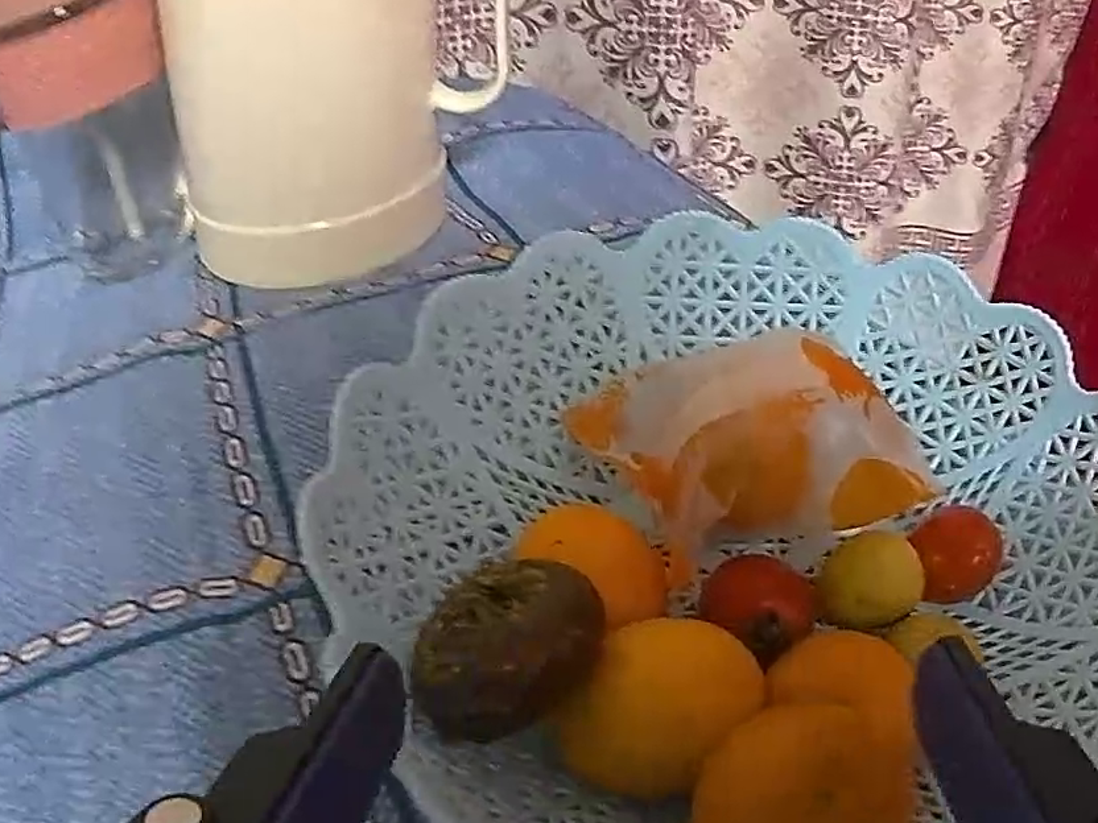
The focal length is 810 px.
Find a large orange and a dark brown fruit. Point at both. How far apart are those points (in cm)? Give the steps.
Large orange: pixel (801, 811), depth ≈ 12.1 cm
Dark brown fruit: pixel (508, 639), depth ≈ 14.2 cm
Offset across the image ≈ 5.6 cm
Depth offset = 14.2 - 12.1 = 2.1 cm
Total distance = √(offset across the image² + depth offset²) = √(5.6² + 2.1²) = 6.0 cm
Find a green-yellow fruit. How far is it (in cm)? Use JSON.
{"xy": [875, 574], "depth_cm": 19.2}
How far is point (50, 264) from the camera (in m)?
0.317
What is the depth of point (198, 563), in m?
0.203
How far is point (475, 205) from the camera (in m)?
0.371
